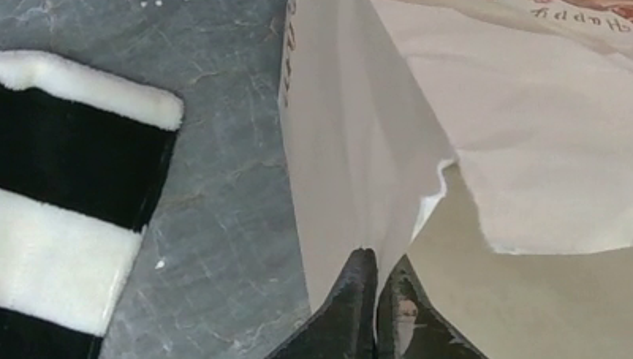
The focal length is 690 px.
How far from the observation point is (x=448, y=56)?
0.476 ft

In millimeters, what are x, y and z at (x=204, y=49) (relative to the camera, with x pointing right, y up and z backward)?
(-56, 66, -357)

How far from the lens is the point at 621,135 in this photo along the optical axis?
0.126 m

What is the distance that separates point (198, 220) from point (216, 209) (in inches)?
0.41

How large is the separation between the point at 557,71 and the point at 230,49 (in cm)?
23.7

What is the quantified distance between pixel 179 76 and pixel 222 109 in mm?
27

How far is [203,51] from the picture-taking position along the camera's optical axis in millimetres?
357

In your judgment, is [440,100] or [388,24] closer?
[440,100]

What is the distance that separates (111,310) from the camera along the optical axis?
0.353 meters

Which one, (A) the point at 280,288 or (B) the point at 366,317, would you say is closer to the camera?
(B) the point at 366,317

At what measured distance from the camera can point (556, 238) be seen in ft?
0.349

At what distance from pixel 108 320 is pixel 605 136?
0.286 meters

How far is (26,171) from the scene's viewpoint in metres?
0.339

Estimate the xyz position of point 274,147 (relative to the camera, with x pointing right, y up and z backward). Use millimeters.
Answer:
(-21, 17, -366)

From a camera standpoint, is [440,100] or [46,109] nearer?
[440,100]

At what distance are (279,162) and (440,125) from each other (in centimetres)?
25.2

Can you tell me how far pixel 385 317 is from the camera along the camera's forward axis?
10.4 centimetres

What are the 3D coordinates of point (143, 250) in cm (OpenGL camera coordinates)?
(-8.7, -3.6, -35.9)

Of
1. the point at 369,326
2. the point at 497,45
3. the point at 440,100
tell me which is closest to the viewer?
the point at 369,326

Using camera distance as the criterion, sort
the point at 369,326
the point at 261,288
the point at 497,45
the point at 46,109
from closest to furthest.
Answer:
the point at 369,326, the point at 497,45, the point at 46,109, the point at 261,288

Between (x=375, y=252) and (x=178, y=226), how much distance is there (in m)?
0.238

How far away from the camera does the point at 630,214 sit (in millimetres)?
109

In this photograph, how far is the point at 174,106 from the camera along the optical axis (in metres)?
0.346
